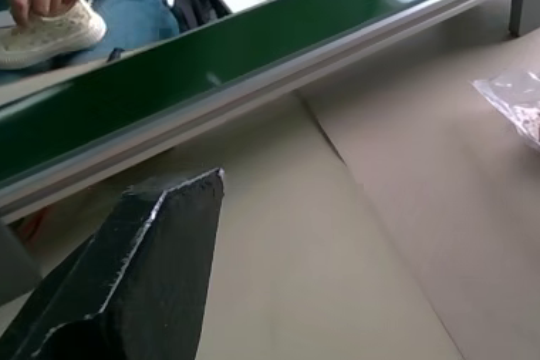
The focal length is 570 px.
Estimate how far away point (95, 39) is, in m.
0.77
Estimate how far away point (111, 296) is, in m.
0.06
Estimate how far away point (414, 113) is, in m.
0.42
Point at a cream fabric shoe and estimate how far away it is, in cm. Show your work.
Position in the image: (17, 47)
Endpoints: (34, 18), (51, 57)
Size in the image = √((51 - 34)² + (57 - 18)²) = 43 px
Physical size ≈ 5.4 cm
Depth = focal length · physical size / size in the image = 570 · 5.4 / 43 = 71.6 cm
